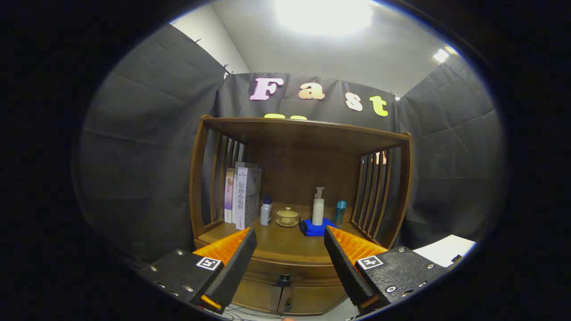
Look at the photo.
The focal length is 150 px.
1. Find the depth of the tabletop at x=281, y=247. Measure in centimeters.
36.4 centimetres
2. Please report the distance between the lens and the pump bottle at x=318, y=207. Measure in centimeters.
53.8 centimetres
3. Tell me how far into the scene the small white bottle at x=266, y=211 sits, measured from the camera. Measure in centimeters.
50.3 centimetres
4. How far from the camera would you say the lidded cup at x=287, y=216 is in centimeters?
50.3 centimetres
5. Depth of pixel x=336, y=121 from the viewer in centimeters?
107.9 centimetres
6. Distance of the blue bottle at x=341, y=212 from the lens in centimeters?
52.0 centimetres
